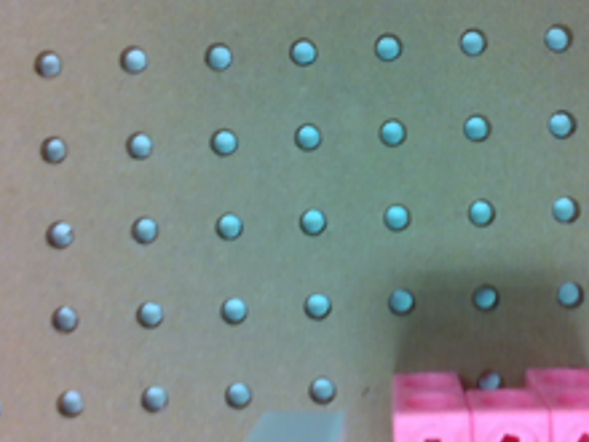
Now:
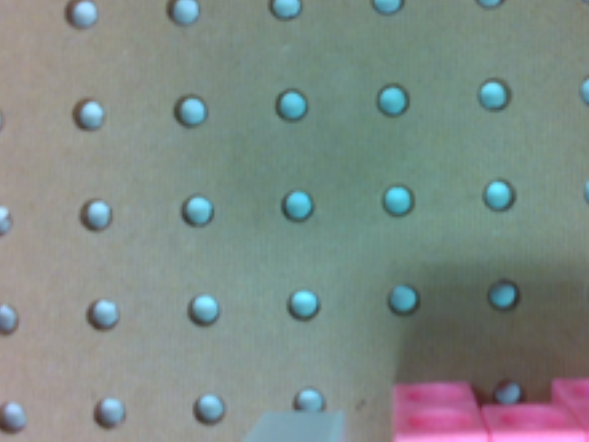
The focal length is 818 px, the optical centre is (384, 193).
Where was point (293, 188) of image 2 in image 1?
[309, 207]
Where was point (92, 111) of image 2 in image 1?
[141, 142]
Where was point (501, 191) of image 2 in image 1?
[484, 209]
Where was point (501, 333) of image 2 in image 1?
[484, 329]
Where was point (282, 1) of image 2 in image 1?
[300, 49]
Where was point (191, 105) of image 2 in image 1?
[224, 137]
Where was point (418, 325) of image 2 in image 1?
[414, 323]
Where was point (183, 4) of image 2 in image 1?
[218, 52]
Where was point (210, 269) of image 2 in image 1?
[238, 275]
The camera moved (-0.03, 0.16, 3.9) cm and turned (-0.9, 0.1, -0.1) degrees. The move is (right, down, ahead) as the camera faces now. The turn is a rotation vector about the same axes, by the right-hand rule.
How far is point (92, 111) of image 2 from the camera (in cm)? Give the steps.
In image 1: (141, 142)
Lens distortion: small
Without the rotation = (141, 142) rotated by (0.9, -0.1, 0.1) degrees = (139, 129)
Parallax in x = 139 - 92 = 47 px
Pixels from centre = 139 - 384 = -245 px
Depth = (focal length * move right - pixels from centre * move ahead) / parallax = (818 * (-0.03) - (-245) * 3.9) / 47 = (-24.54 - (-955.5)) / 47 = 930.96 / 47 = 19.8 cm
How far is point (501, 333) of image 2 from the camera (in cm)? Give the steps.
In image 1: (484, 329)
Lens distortion: small
Without the rotation = (484, 329) rotated by (0.9, -0.1, 0.1) degrees = (482, 316)
Parallax in x = 482 - 501 = -19 px
Pixels from centre = 482 - 384 = 98 px
Depth = (focal length * move right - pixels from centre * move ahead) / parallax = (818 * (-0.03) - 98 * 3.9) / (-19) = (-24.54 - 382.2) / (-19) = -406.74 / (-19) = 21.4 cm
